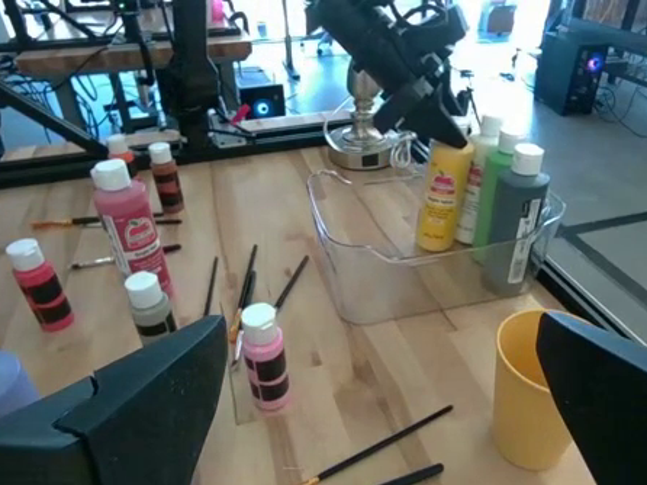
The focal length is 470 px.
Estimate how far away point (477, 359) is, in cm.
45.6
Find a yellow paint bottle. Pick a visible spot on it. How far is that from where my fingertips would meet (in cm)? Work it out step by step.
Where the fingertips would meet: at (396, 339), depth ~ 10.9 cm
Yellow paint bottle: at (450, 160), depth ~ 52.0 cm
Forward = object depth - fingertip depth = 52.0 - 10.9 = 41.1 cm
Right of the fingertips ~ 10.0 cm
Down from the fingertips ~ -12.7 cm
Distance = sqrt(forward**2 + right**2 + down**2) = sqrt(41.1**2 + 10.0**2 + (-12.7)**2) = 44.2 cm
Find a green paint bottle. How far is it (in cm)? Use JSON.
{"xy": [512, 137], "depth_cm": 48.5}
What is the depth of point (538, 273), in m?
0.547
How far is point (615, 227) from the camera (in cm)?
219.8
